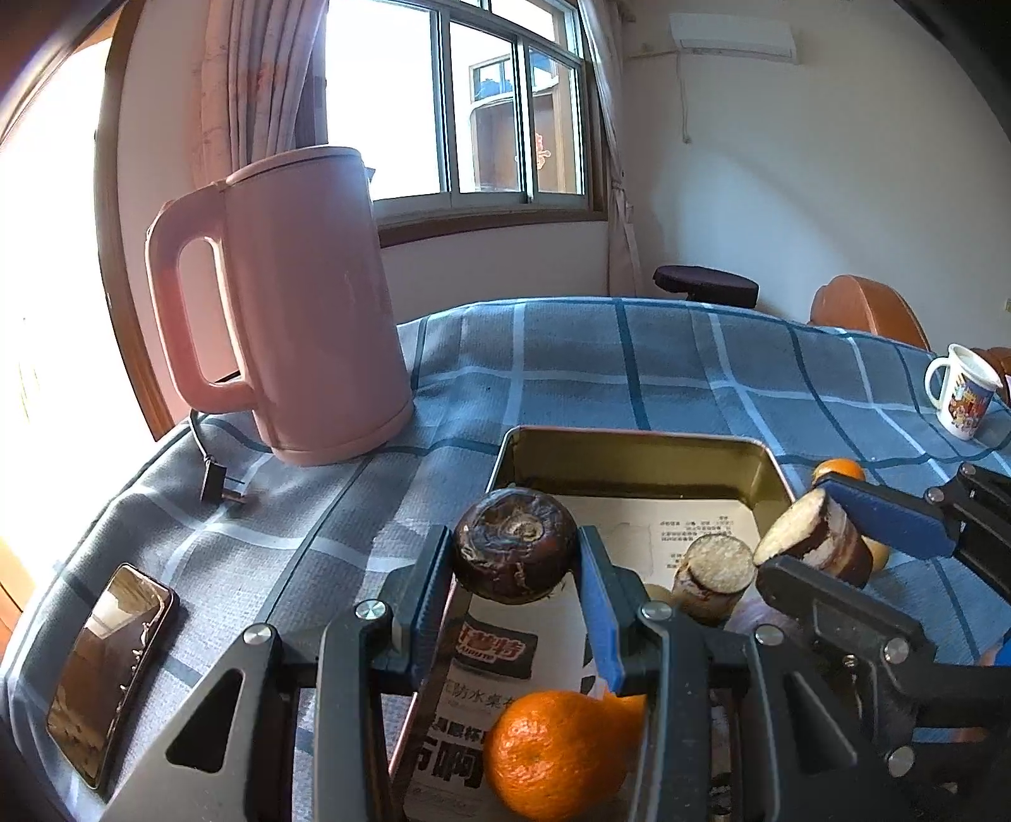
The physical width of the dark round fruit located at column 514, row 540 comes out to 36 mm.
The camera is separated from the dark round fruit located at column 514, row 540 by 108 mm.
